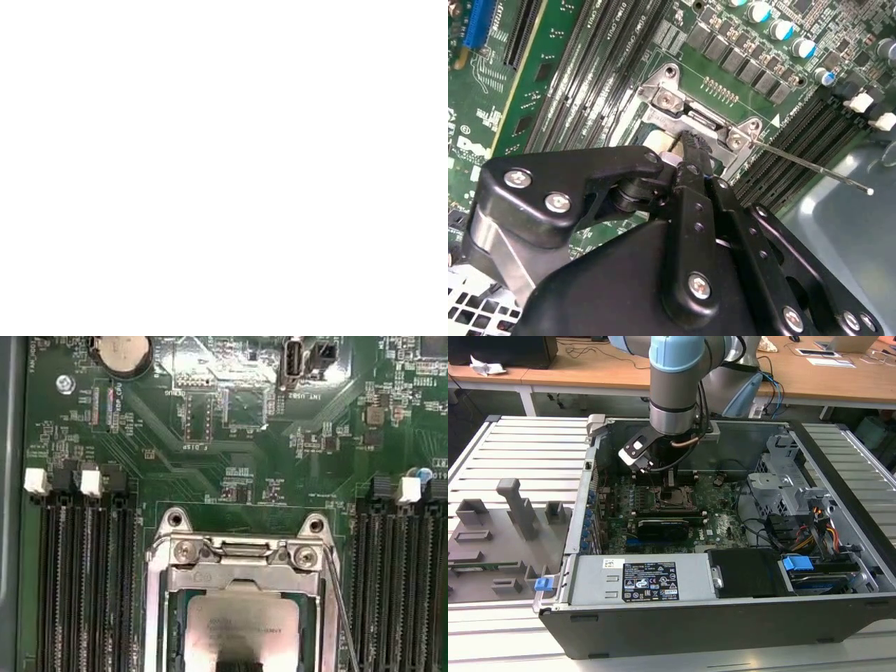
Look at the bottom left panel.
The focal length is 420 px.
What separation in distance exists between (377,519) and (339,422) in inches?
1.61

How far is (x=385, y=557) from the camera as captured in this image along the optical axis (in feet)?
0.538

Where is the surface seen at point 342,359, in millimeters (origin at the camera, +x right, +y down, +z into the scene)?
(47, -57, 169)

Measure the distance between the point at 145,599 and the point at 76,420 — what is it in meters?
0.077

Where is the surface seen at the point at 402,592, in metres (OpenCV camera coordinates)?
(0.070, 0.035, 0.164)

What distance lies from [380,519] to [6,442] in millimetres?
147

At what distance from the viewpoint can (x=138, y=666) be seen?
0.164 meters

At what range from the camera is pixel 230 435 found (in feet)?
0.549

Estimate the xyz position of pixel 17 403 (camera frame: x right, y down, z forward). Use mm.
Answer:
(-81, -40, 164)

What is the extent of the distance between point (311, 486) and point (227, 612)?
0.059 meters

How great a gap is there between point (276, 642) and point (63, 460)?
0.360 feet

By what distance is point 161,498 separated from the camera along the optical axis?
167mm

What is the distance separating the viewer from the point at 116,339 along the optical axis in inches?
6.38

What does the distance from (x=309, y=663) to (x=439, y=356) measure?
0.132 meters

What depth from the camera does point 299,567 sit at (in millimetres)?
160

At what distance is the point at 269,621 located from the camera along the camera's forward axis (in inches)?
6.21

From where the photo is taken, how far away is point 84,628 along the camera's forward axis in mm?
164

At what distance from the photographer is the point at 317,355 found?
161 millimetres
